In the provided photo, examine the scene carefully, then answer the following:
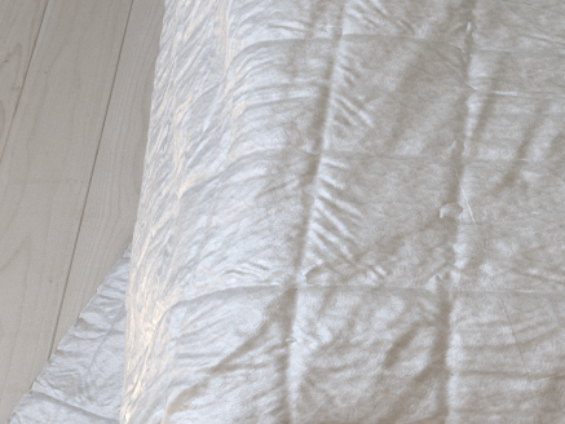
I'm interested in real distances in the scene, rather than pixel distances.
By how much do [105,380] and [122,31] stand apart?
18.5 inches

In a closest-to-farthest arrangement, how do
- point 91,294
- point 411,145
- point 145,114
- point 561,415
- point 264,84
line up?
point 561,415 < point 411,145 < point 264,84 < point 91,294 < point 145,114

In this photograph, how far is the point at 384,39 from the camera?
2.21 ft

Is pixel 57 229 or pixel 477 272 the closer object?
pixel 477 272

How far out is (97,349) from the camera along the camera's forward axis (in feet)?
3.85

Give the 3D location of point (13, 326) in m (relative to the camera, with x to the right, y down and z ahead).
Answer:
(-0.27, 0.12, 1.23)

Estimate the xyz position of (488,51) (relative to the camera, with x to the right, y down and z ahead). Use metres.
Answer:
(0.12, -0.10, 0.67)

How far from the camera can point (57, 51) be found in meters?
1.42

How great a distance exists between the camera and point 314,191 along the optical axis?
64 cm

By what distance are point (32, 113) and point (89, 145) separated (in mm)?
93

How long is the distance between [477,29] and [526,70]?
43 mm

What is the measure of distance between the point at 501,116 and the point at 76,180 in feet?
2.48

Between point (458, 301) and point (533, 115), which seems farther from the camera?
point (533, 115)

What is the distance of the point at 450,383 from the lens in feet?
1.91

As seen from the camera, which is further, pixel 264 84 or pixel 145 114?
pixel 145 114

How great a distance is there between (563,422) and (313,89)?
23 cm

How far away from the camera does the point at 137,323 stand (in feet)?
2.77

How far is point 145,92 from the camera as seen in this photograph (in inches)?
53.6

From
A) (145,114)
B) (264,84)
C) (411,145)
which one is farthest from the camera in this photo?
(145,114)

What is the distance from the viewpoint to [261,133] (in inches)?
26.2

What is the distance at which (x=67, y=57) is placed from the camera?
4.63 feet

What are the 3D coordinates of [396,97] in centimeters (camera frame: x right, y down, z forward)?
(7, -7, 66)

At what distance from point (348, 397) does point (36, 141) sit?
841 mm
